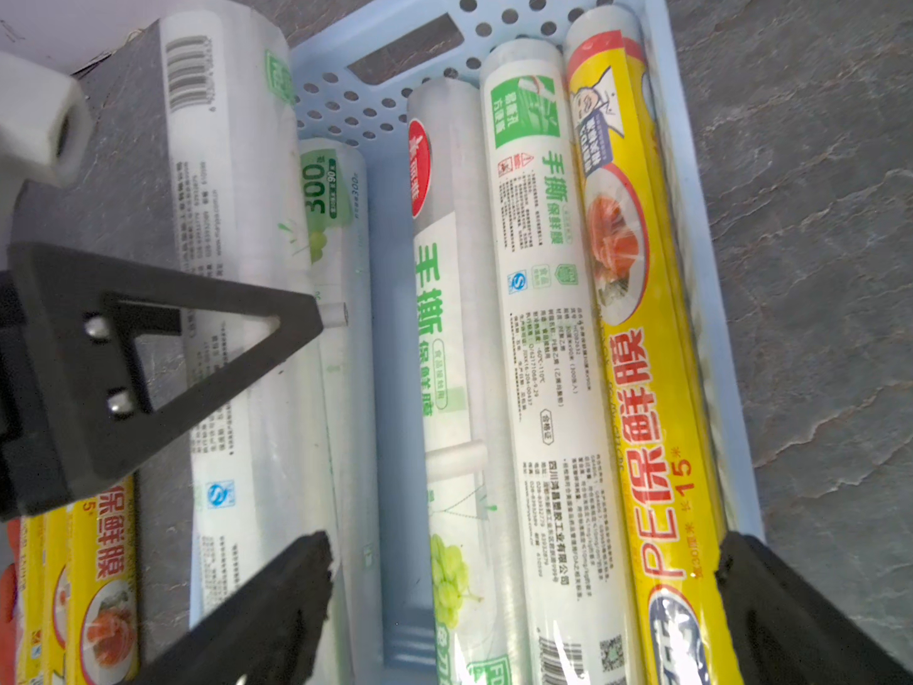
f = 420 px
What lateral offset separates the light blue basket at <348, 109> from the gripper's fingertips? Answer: Estimate: 10.6 centimeters to the left.
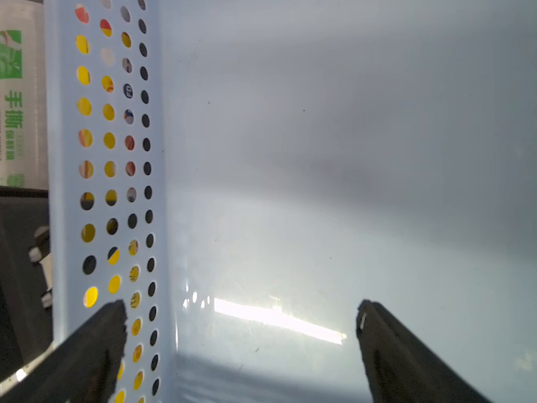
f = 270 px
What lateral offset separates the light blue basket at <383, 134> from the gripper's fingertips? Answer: Estimate: 8.1 centimeters to the right.
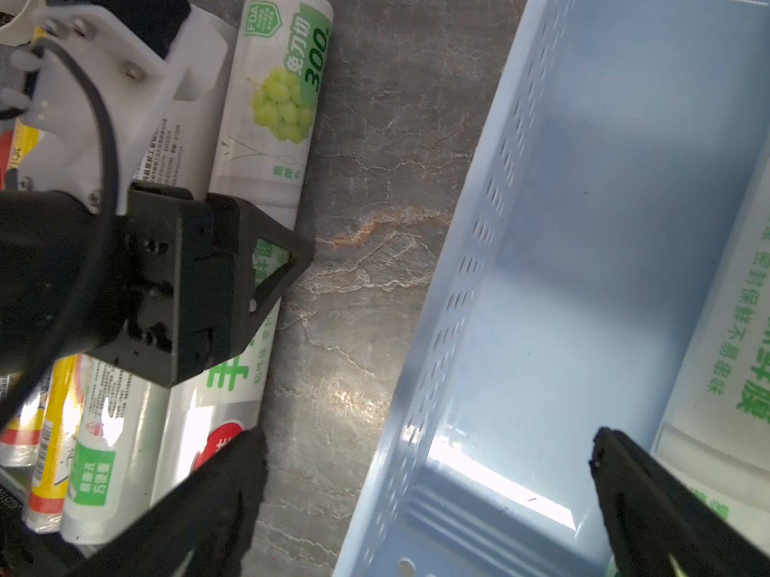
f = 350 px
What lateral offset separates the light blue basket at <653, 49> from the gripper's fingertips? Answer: Estimate: 11.7 centimeters to the right.
